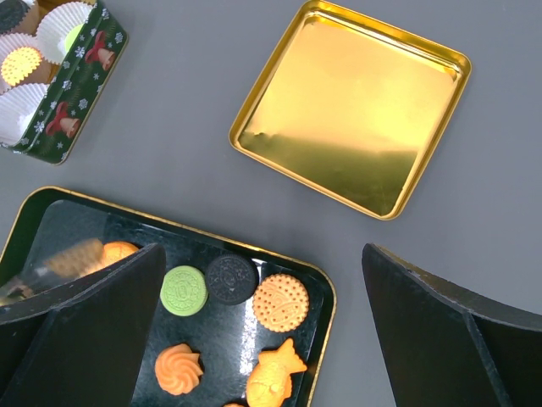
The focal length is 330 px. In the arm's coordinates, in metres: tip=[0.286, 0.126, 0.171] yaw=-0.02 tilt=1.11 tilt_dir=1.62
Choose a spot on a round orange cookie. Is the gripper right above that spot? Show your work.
Round orange cookie: pixel (281, 297)
Spot straight below the gripper: (287, 267)
Offset right in the image ≈ -0.005 m
Offset up in the image ≈ -0.025 m
Image right, in the arm's axes = (cos(yaw), sin(yaw)) = (cos(-0.02), sin(-0.02)) = (1.000, -0.020)
Image up, in the arm's axes = (-sin(yaw), cos(yaw)) = (0.020, 1.000)
Move = offset right * image right + offset up * image up = -0.005 * (1.000, -0.020) + (-0.025) * (0.020, 1.000) = (-0.005, -0.025) m
Goal = tip + move = (0.286, 0.126) + (-0.005, -0.025) = (0.281, 0.101) m
Length of the move = sqrt((-0.005)^2 + (-0.025)^2) = 0.025 m
Lined up (within 0.02 m)? 0.025 >= 0.02, so no
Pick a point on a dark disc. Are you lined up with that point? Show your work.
Dark disc: pixel (232, 279)
Spot straight below the gripper: (287, 267)
Offset right in the image ≈ -0.048 m
Offset up in the image ≈ -0.011 m
Image right, in the arm's axes = (cos(yaw), sin(yaw)) = (cos(-0.02), sin(-0.02)) = (1.000, -0.020)
Image up, in the arm's axes = (-sin(yaw), cos(yaw)) = (0.020, 1.000)
Move = offset right * image right + offset up * image up = -0.048 * (1.000, -0.020) + (-0.011) * (0.020, 1.000) = (-0.048, -0.010) m
Goal = tip + move = (0.286, 0.126) + (-0.048, -0.010) = (0.238, 0.116) m
Length of the move = sqrt((-0.048)^2 + (-0.010)^2) = 0.049 m
Lined up (within 0.02 m)? 0.049 >= 0.02, so no
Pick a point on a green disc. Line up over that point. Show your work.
Green disc: pixel (183, 294)
Spot straight below the gripper: (287, 267)
Offset right in the image ≈ -0.094 m
Offset up in the image ≈ -0.024 m
Image right, in the arm's axes = (cos(yaw), sin(yaw)) = (cos(-0.02), sin(-0.02)) = (1.000, -0.020)
Image up, in the arm's axes = (-sin(yaw), cos(yaw)) = (0.020, 1.000)
Move = offset right * image right + offset up * image up = -0.094 * (1.000, -0.020) + (-0.024) * (0.020, 1.000) = (-0.094, -0.022) m
Goal = tip + move = (0.286, 0.126) + (-0.094, -0.022) = (0.192, 0.104) m
Length of the move = sqrt((-0.094)^2 + (-0.022)^2) = 0.097 m
Lined up before moving (within 0.02 m)? 0.097 >= 0.02, so no
